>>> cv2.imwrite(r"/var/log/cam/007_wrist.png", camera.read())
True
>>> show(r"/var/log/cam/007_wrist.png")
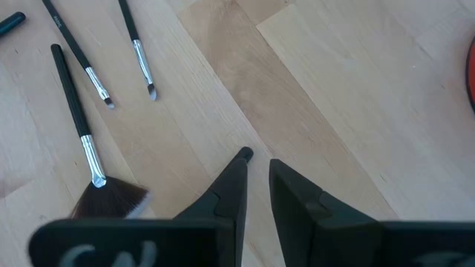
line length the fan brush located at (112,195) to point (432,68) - 25.5 centimeters
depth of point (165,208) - 17.1 centimeters
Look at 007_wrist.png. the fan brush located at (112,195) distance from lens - 17.2 centimeters
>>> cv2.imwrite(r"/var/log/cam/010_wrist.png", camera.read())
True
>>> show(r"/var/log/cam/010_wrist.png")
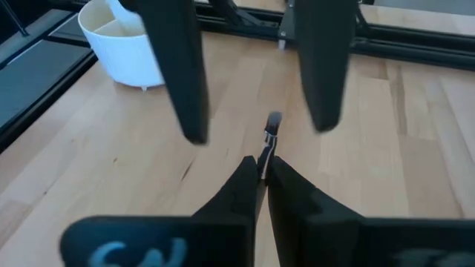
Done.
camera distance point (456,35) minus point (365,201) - 15.6 centimeters
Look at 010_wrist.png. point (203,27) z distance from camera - 45.7 centimeters
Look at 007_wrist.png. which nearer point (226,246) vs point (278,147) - point (226,246)
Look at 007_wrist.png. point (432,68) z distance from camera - 17.9 centimeters
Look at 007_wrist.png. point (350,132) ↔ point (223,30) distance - 12.7 centimeters
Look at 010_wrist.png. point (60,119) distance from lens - 32.1 centimeters
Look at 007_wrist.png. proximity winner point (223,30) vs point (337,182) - point (337,182)
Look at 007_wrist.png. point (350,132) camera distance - 17.4 centimeters
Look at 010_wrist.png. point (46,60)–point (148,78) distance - 162.8 centimeters
